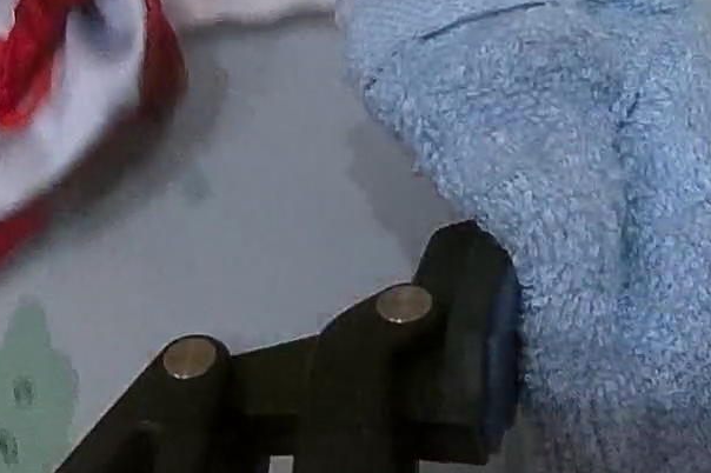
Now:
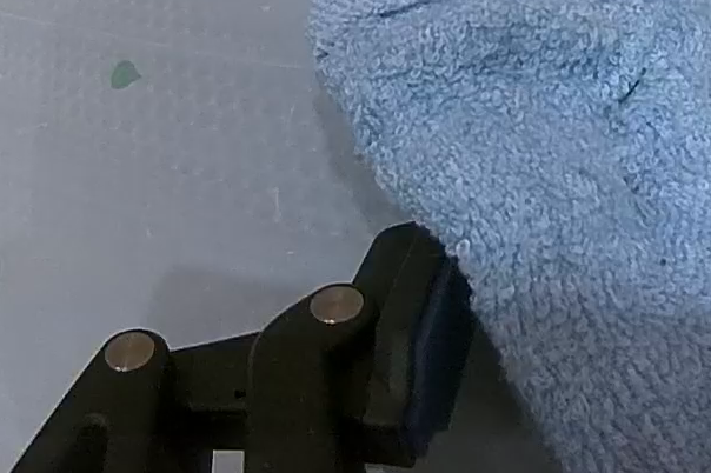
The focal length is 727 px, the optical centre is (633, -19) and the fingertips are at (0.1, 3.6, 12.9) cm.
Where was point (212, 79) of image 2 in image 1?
[295, 207]
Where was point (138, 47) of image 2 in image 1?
[212, 165]
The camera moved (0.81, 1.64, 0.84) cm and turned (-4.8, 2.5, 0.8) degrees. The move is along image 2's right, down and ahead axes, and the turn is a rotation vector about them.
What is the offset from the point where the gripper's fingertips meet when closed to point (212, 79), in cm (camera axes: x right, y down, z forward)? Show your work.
Match in image 1: (295, 207)
Lens distortion: too large to triangulate
Depth ≈ 13.4 cm
Right of the camera ≈ -8.9 cm
Down from the camera ≈ 2.1 cm
Offset = (right, down, depth) − fingertips = (-8.9, 2.1, 13.4) − (0.1, 3.6, 12.9) = (-9.0, -1.5, 0.5) cm
Between the fingers? no
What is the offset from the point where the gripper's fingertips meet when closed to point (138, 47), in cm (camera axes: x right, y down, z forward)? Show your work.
Match in image 1: (212, 165)
Lens distortion: too large to triangulate
Depth ≈ 13.7 cm
Right of the camera ≈ -11.3 cm
Down from the camera ≈ 1.5 cm
Offset = (right, down, depth) − fingertips = (-11.3, 1.5, 13.7) − (0.1, 3.6, 12.9) = (-11.4, -2.1, 0.8) cm
Between the fingers? no
